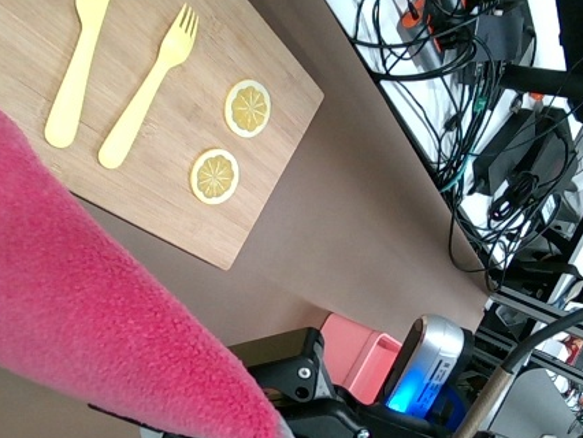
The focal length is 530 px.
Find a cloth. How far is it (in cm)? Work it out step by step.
Pixel: (52, 307)
Opposite edges: (3, 366), (125, 250)
Size in the image = √((125 - 3)² + (366 - 250)²) = 168 px
True size ≈ 5.0 cm
Distance from the camera = focal length · true size / size in the image = 530 · 5.0 / 168 = 15.8 cm
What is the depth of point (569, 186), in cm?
131.1
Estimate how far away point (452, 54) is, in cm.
75.0
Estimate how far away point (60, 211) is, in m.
0.164
